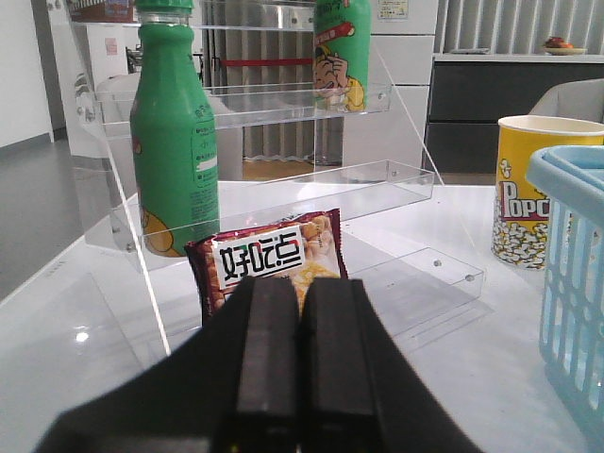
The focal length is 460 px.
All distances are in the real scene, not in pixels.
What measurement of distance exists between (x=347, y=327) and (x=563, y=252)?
1.055ft

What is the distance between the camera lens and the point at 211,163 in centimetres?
37.4

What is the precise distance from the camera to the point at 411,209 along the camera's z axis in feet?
2.60

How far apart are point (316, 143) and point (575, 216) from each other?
0.28 metres

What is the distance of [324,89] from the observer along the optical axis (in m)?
0.51

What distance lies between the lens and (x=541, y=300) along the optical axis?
51.7 centimetres

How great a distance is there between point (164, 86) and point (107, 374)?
0.805 ft

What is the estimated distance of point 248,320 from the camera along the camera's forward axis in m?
0.09

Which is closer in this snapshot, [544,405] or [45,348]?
[544,405]

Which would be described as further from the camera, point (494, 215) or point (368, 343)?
point (494, 215)

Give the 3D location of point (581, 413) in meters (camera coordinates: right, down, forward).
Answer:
(0.203, 0.152, 0.339)

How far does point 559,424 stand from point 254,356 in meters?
0.36

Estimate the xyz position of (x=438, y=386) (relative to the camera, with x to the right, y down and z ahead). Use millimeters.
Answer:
(112, 150, 386)

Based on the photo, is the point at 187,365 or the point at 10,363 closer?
the point at 187,365

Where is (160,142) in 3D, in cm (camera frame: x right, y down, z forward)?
(-10.7, -4.7, 34.9)

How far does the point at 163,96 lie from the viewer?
1.130 ft

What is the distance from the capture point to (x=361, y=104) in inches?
21.41

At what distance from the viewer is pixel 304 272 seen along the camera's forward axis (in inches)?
15.26

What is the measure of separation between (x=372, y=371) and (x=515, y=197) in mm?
546

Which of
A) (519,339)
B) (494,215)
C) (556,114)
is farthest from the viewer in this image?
(556,114)

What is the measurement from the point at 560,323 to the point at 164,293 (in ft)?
1.29

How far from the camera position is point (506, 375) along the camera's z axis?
40.0 cm

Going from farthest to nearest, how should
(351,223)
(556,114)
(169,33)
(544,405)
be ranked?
(556,114) → (351,223) → (544,405) → (169,33)
